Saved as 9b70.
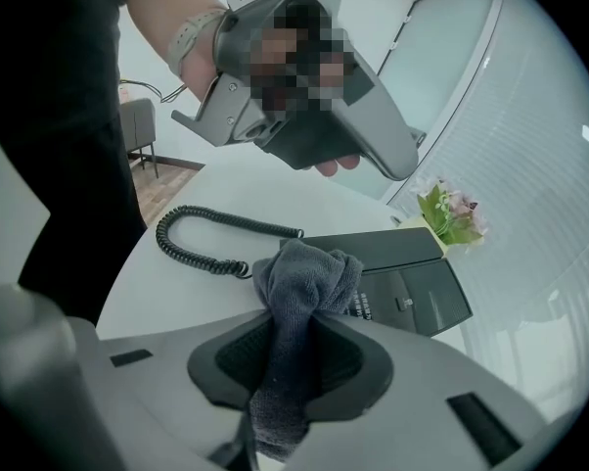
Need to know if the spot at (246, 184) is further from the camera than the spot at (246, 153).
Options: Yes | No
No

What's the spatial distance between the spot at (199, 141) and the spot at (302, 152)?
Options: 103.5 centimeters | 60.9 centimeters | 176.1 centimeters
176.1 centimeters

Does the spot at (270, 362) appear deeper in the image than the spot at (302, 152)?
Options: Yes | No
No

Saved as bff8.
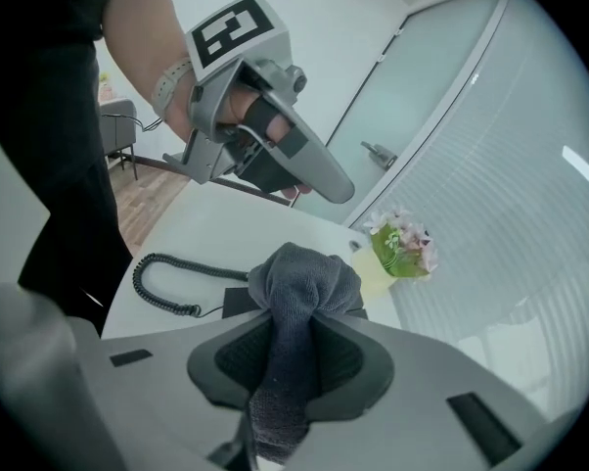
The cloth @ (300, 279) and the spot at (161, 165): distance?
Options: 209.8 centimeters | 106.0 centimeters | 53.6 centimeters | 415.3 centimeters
209.8 centimeters

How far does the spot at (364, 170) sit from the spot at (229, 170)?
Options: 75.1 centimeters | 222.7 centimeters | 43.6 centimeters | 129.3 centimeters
75.1 centimeters

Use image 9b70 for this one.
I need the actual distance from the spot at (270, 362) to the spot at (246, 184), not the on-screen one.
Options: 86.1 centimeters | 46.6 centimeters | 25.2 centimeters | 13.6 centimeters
25.2 centimeters

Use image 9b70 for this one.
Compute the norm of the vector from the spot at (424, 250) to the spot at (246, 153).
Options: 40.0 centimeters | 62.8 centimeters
40.0 centimeters

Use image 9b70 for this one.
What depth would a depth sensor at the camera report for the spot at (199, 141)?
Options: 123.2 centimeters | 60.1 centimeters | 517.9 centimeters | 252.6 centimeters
123.2 centimeters

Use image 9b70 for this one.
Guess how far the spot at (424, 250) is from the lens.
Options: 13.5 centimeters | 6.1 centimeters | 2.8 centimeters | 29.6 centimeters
13.5 centimeters

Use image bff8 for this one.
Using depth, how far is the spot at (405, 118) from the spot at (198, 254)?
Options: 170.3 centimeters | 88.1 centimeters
88.1 centimeters

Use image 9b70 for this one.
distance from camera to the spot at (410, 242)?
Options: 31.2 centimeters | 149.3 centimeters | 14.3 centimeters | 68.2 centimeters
14.3 centimeters

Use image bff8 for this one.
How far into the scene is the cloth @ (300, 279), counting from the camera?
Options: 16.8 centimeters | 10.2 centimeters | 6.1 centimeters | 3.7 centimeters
10.2 centimeters

